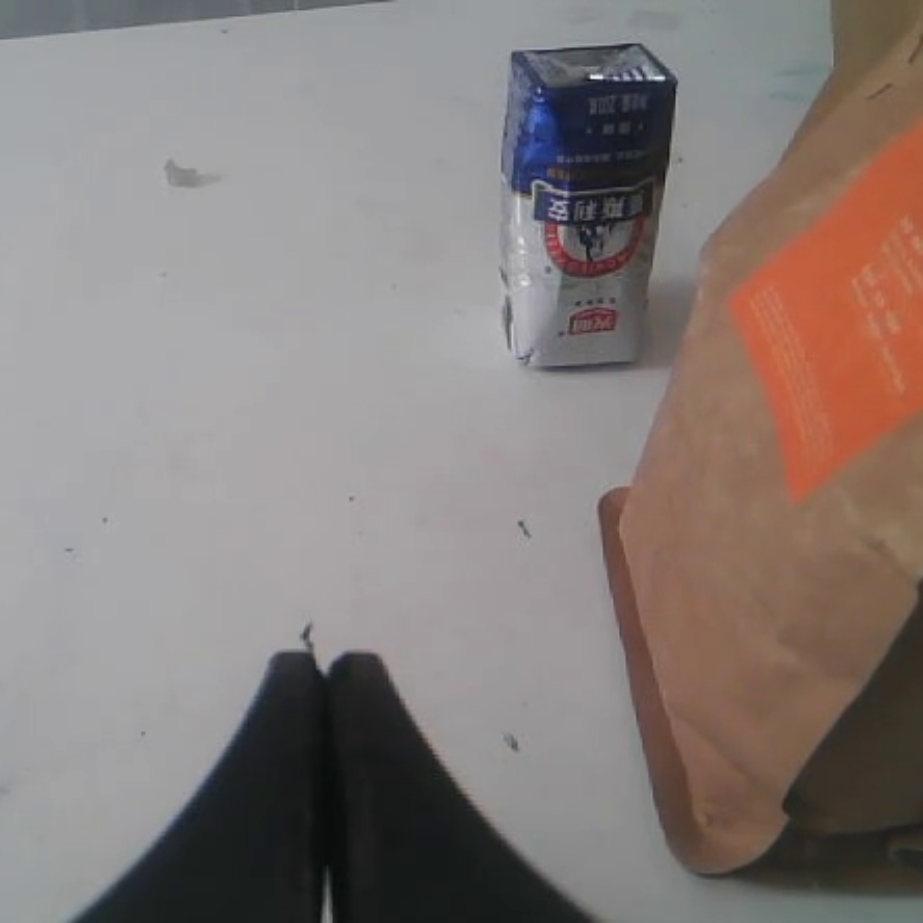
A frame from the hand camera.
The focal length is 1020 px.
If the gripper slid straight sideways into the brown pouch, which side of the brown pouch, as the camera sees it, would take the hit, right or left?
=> left
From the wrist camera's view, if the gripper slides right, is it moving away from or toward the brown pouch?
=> toward
